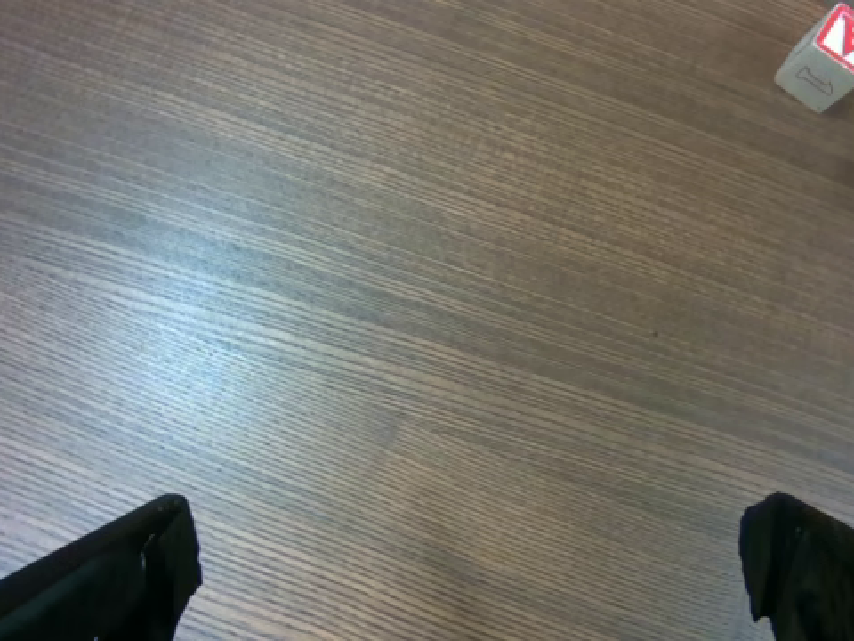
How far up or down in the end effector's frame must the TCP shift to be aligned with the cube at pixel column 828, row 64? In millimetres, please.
up: 62 mm

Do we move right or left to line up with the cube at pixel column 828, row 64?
right

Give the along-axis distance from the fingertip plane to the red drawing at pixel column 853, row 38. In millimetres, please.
226 mm

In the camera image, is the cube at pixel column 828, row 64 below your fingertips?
no

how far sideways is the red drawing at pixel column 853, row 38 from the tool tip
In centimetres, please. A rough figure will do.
right: 17 cm

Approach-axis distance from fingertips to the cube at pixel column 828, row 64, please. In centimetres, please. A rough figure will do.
22 cm

